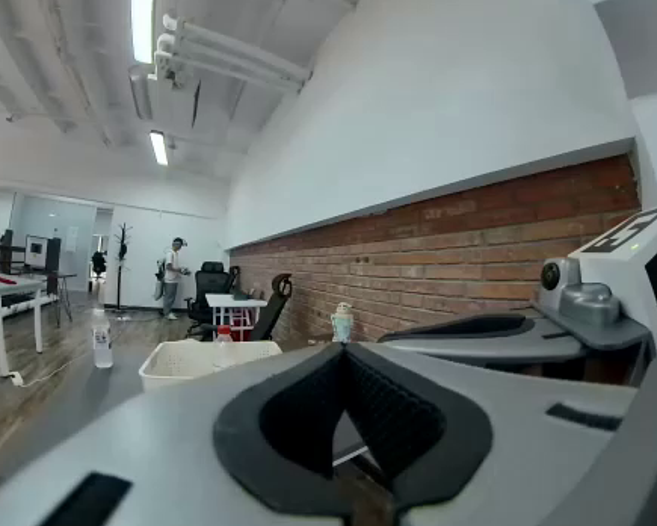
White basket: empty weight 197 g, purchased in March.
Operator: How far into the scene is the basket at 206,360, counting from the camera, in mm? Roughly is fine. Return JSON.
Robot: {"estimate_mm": 679}
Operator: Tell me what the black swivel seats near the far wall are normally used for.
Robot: Sitting on at a desk
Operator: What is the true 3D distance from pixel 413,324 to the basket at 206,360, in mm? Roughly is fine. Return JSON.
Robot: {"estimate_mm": 786}
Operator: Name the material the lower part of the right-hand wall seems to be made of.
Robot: Brick
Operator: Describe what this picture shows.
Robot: A wide-angle view from a robot's gripper shows a grey surface with bottles and a white basket, in an office-like room with a brick wall, black chairs and a person standing in the background.
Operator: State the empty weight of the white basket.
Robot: 197 g
